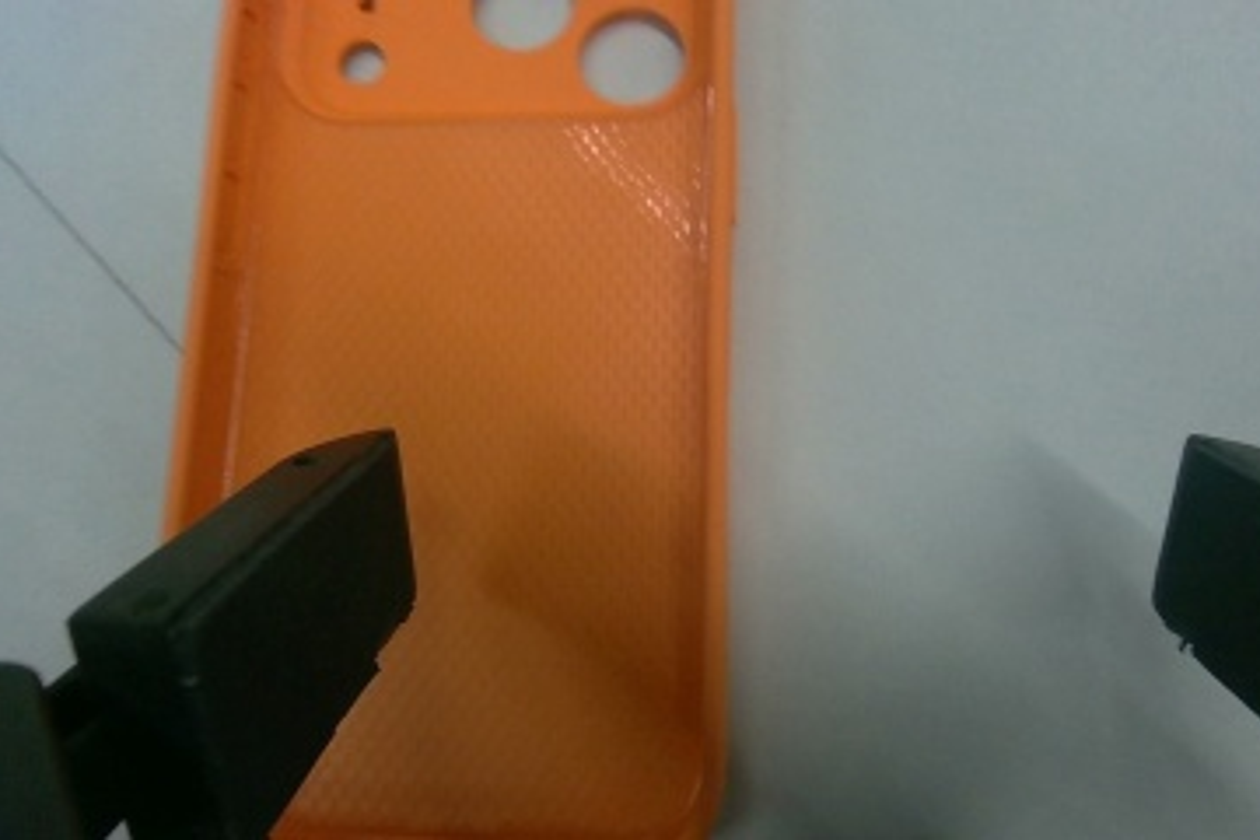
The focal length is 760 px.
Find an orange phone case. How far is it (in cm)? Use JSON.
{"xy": [467, 225], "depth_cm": 11.8}
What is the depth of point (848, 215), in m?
0.12
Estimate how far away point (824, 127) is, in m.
0.12
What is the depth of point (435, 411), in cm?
11.4
